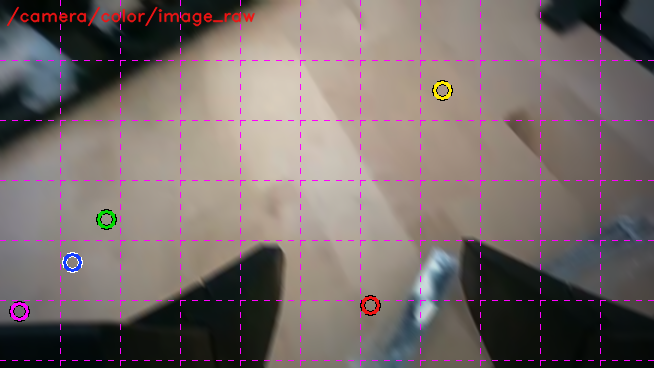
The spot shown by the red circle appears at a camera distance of 20.7 cm.
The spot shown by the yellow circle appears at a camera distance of 25.7 cm.
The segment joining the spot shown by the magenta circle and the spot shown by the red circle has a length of 27.6 cm.
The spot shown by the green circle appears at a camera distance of 29.5 cm.
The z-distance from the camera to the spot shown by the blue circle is 28.6 cm.
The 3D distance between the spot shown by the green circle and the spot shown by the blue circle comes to 4.1 cm.
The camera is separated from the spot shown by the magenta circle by 28.0 cm.
